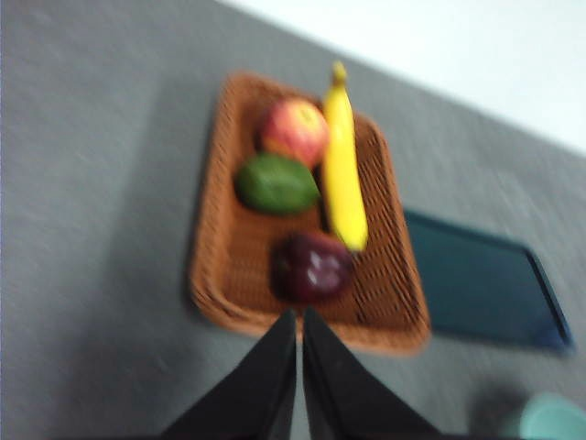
1. If you stood where the camera is, facing the same way, which way, right or left, would you turn your head to look straight at the green bowl located at (550, 417)?
Right.
2. With sorted(objs, key=lambda o: -o.x), would the green bowl located at (550, 417) appear after or before a detection at the image's centre column?
Before.
3. Is nudging the banana to the left in the camera frame the way to close the gap between it and the gripper?
Yes.
4. Would the basket located at (381, 316) be cut away before the middle if you cropped the photo bit by bit from its right side?
Yes.
